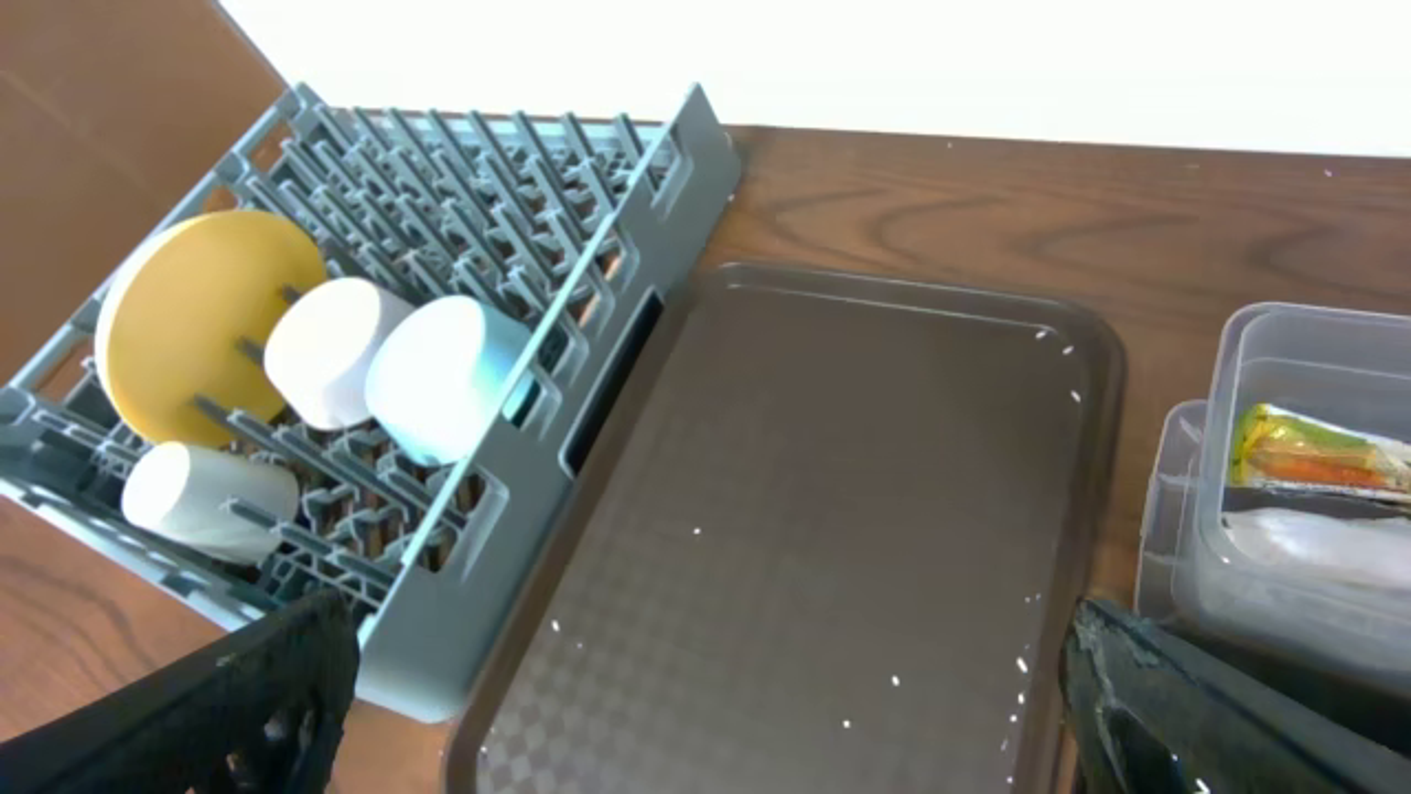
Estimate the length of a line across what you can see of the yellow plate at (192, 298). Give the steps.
Actual size ≈ 16.6 cm
Edges: (165, 439), (240, 210)
Size in the image = √((240 - 165)² + (439 - 210)²) = 241 px
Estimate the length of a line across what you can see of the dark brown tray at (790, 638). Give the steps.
Actual size ≈ 29.9 cm
Edges: (566, 521), (1080, 587)
Size in the image = √((1080 - 566)² + (587 - 521)²) = 518 px
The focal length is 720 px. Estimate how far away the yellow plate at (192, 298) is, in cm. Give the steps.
Distance from the camera = focal length · actual size / size in the image = 720 · 16.6 / 241 = 49.6 cm
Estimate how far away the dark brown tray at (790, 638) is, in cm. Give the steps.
Distance from the camera = focal length · actual size / size in the image = 720 · 29.9 / 518 = 41.6 cm
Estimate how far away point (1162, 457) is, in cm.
37.9
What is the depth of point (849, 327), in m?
0.49
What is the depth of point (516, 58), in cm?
69.1
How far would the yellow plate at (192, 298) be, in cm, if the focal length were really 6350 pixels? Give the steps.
Distance from the camera = focal length · actual size / size in the image = 6350 · 16.6 / 241 = 437.4 cm
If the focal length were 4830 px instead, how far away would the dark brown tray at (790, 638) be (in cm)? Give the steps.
Distance from the camera = focal length · actual size / size in the image = 4830 · 29.9 / 518 = 278.8 cm
